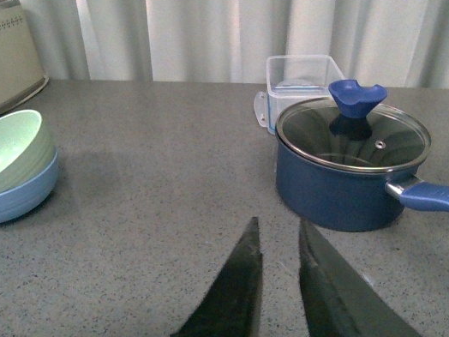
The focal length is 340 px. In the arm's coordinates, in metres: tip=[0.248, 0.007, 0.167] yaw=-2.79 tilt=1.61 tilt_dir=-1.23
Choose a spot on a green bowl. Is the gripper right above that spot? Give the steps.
Green bowl: pixel (13, 140)
Where the gripper would land: below the picture
Error right in the picture ≈ -0.304 m
Error up in the picture ≈ 0.310 m
Picture right, in the arm's axes = (cos(yaw), sin(yaw)) = (cos(-2.79), sin(-2.79)) = (-0.939, -0.344)
Picture up, in the arm's axes = (-sin(yaw), cos(yaw)) = (0.344, -0.939)
Move = error right × picture right + error up × picture up = -0.304 × (-0.939, -0.344) + 0.310 × (0.344, -0.939) = (0.392, -0.187) m
New position = tip + move = (0.248, 0.007) + (0.392, -0.187) = (0.640, -0.180) m
Distance to move = √(0.392² + (-0.187)²) = 0.434 m
Lined up (within 0.02 m)? 0.434 ≥ 0.02, so no
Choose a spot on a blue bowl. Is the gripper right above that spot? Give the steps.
Blue bowl: pixel (7, 205)
Where the gripper would land: below the picture
Error right in the picture ≈ -0.255 m
Error up in the picture ≈ 0.204 m
Picture right, in the arm's axes = (cos(yaw), sin(yaw)) = (cos(-2.79), sin(-2.79)) = (-0.939, -0.344)
Picture up, in the arm's axes = (-sin(yaw), cos(yaw)) = (0.344, -0.939)
Move = error right × picture right + error up × picture up = -0.255 × (-0.939, -0.344) + 0.204 × (0.344, -0.939) = (0.310, -0.104) m
New position = tip + move = (0.248, 0.007) + (0.310, -0.104) = (0.558, -0.097) m
Distance to move = √(0.310² + (-0.104)²) = 0.327 m
Lined up (within 0.02 m)? 0.327 ≥ 0.02, so no
